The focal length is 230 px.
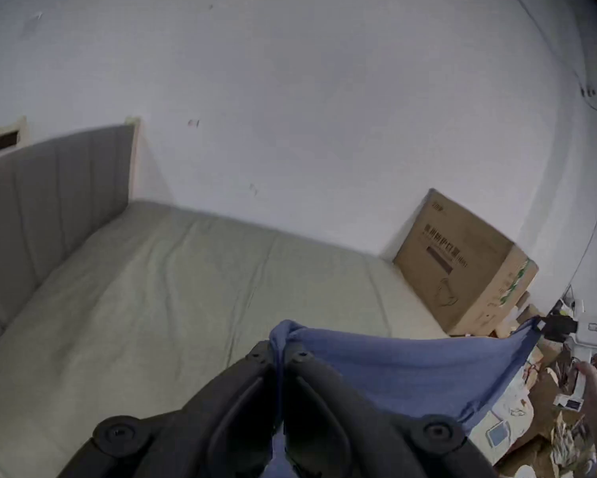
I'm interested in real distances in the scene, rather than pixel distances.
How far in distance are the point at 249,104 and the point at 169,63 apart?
1.350ft

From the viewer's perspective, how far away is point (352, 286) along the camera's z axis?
889mm

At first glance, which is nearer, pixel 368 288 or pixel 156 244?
pixel 156 244

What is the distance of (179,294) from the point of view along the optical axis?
0.535 m

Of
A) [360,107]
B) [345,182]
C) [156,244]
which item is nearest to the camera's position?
[156,244]

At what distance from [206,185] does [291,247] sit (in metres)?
0.484

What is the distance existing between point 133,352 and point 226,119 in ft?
2.927

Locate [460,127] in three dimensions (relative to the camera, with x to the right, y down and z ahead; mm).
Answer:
(919, -626, 969)

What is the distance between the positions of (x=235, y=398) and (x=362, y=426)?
0.042 metres

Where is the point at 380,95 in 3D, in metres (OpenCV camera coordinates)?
(0.387, -0.656, 0.868)

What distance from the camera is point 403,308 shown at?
88.2 cm

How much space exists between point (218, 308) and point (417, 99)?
1.233 m

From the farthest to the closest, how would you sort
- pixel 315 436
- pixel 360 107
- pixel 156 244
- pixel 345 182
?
pixel 345 182 → pixel 360 107 → pixel 156 244 → pixel 315 436

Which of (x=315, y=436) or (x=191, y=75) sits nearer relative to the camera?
(x=315, y=436)

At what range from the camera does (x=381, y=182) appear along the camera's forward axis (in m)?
1.080

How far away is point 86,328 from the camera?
1.050 ft

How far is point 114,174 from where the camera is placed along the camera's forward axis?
2.165ft

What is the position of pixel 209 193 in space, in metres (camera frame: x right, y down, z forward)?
(-0.405, -0.213, 0.974)

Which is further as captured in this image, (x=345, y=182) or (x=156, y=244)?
(x=345, y=182)

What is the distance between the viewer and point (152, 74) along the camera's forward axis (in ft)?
2.172

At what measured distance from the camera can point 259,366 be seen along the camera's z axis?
8.2 cm

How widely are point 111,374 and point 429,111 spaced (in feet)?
4.990

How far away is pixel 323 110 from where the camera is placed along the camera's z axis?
2.880 ft
